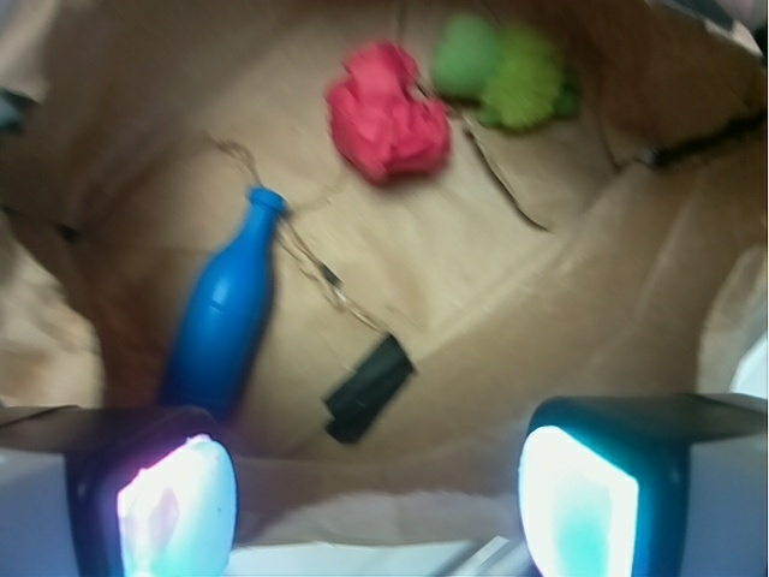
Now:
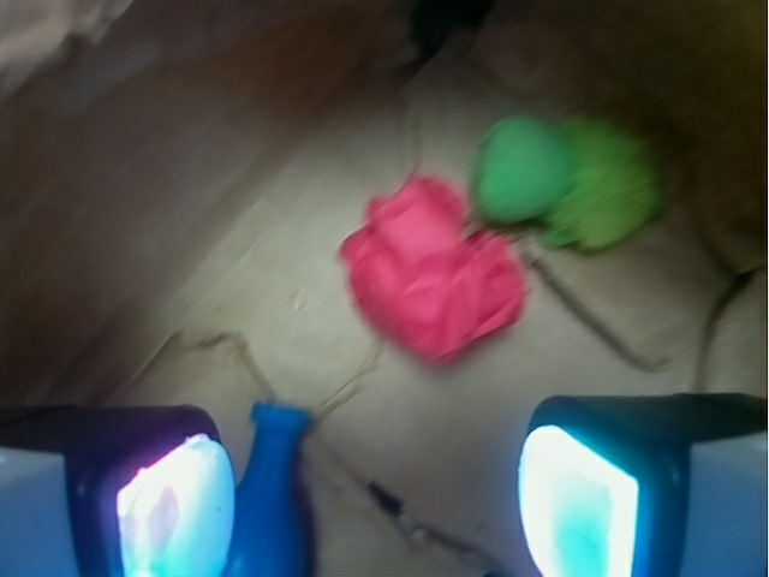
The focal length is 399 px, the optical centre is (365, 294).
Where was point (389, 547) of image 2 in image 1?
[325, 305]
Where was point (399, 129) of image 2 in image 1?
[390, 14]
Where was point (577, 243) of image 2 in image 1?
[501, 122]
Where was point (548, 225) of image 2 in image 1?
[480, 104]
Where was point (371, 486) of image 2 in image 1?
[322, 264]
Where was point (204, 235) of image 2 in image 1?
[232, 69]
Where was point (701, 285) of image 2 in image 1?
[593, 174]
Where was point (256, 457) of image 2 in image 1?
[246, 219]
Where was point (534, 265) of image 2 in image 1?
[469, 135]
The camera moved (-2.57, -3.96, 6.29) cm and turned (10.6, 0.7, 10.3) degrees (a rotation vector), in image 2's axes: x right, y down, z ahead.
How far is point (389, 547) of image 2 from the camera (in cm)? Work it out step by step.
Match in image 1: (325, 305)
Lens distortion: too large to triangulate
Depth by eye ≈ 12.9 cm
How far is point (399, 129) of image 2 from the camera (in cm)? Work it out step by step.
Match in image 1: (390, 14)
Lens distortion: too large to triangulate
Depth by eye ≈ 15.7 cm
